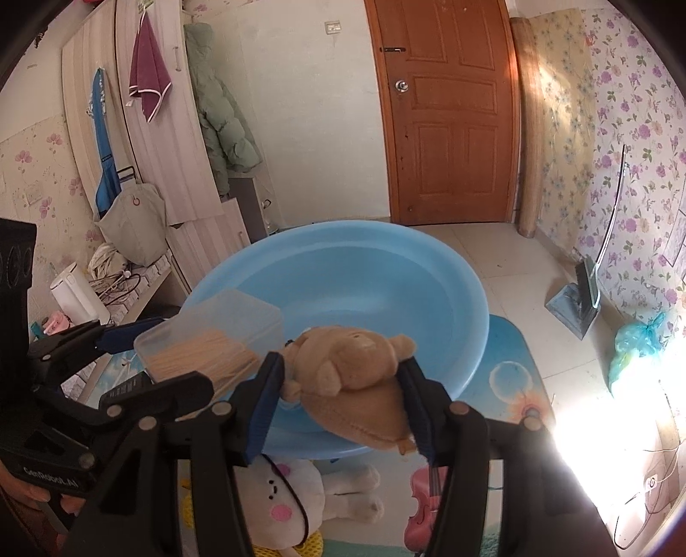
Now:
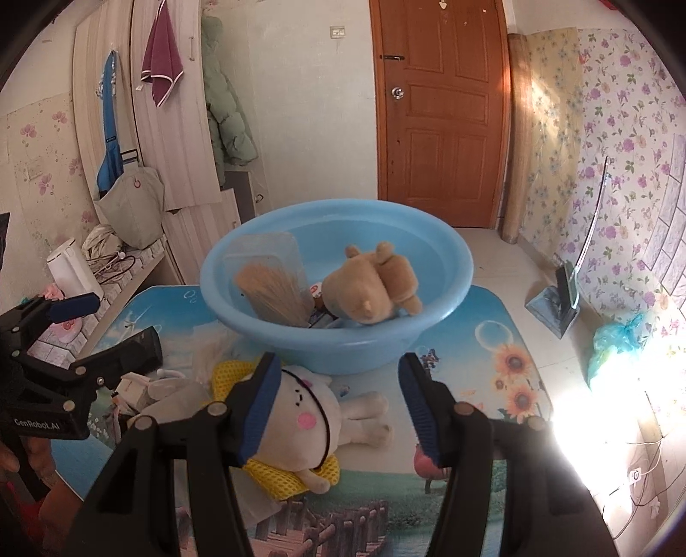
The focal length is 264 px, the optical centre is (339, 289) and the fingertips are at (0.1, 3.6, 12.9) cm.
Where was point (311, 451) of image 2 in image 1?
[288, 538]
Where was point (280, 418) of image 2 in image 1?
[255, 509]
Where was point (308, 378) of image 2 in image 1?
[287, 461]
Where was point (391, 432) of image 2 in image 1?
[379, 511]
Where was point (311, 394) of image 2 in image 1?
[287, 485]
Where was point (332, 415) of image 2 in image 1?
[311, 503]
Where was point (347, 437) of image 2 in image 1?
[332, 513]
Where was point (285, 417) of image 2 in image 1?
[259, 508]
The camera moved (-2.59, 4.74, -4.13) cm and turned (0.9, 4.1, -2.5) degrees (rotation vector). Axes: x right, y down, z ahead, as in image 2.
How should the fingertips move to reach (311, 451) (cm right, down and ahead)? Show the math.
Match in image 1: (288, 538)
Lens distortion: too large to triangulate
Depth by eye ≈ 13.4 cm
Right of the camera ≈ -1.7 cm
Down from the camera ≈ 9.6 cm
Offset = (right, down, depth) − fingertips = (-1.7, 9.6, 13.4) − (0.1, 3.6, 12.9) = (-1.8, 6.0, 0.5) cm
Between the fingers? no
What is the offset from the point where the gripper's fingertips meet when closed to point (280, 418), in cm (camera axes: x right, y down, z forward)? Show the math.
Match in image 1: (255, 509)
Lens distortion: too large to triangulate
Depth by eye ≈ 13.7 cm
Right of the camera ≈ -3.4 cm
Down from the camera ≈ 7.5 cm
Offset = (right, down, depth) − fingertips = (-3.4, 7.5, 13.7) − (0.1, 3.6, 12.9) = (-3.5, 3.9, 0.8) cm
Between the fingers? no
